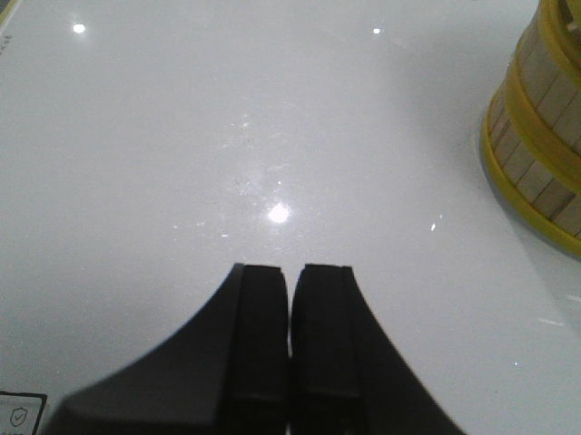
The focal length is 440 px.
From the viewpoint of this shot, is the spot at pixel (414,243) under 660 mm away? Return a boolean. true
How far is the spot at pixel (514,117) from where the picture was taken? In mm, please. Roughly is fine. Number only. 325
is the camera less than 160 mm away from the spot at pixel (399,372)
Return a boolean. true
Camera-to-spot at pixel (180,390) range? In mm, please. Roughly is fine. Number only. 65
